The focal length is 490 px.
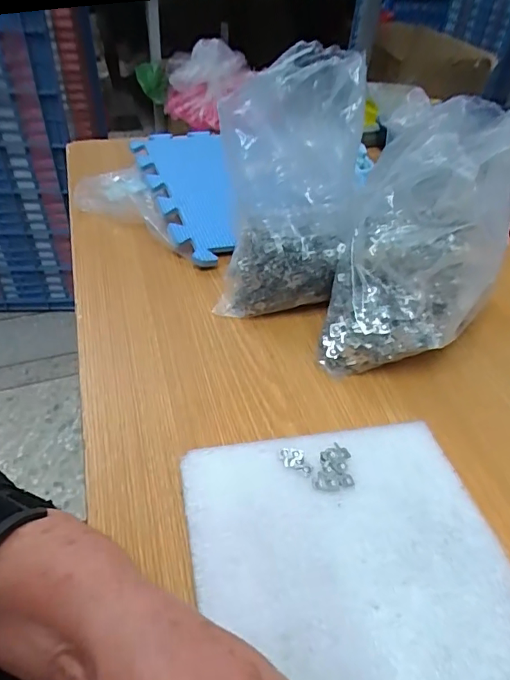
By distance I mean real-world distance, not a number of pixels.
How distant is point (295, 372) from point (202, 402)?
0.277 feet

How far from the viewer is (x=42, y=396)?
4.738ft

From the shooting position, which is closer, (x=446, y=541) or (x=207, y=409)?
(x=446, y=541)

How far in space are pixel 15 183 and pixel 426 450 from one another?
1.48 metres

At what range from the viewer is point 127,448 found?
0.35 meters

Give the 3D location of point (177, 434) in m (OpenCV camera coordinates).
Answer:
(-0.058, 0.071, 0.365)

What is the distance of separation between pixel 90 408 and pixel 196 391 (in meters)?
0.08

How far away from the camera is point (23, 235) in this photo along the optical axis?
1.56 m

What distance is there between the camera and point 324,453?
1.121ft

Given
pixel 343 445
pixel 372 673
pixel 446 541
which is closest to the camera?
pixel 372 673

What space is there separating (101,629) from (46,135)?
1485 millimetres

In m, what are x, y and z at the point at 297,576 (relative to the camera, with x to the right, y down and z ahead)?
(0.024, 0.137, 0.283)

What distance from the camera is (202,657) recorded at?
0.18 meters

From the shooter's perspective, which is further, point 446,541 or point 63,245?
point 63,245

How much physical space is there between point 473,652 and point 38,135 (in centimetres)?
153.7

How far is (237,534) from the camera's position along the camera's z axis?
297 millimetres

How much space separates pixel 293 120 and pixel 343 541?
339 mm

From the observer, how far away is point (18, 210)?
1495 millimetres

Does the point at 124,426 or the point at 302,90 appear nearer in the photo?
the point at 124,426

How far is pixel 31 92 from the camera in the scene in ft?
4.12

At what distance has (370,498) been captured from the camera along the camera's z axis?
0.32 meters

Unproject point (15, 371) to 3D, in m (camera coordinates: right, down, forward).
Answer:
(-0.744, 0.097, 1.515)

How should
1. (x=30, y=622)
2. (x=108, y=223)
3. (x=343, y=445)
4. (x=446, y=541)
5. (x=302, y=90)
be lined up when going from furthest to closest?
(x=108, y=223) > (x=302, y=90) > (x=343, y=445) > (x=446, y=541) > (x=30, y=622)
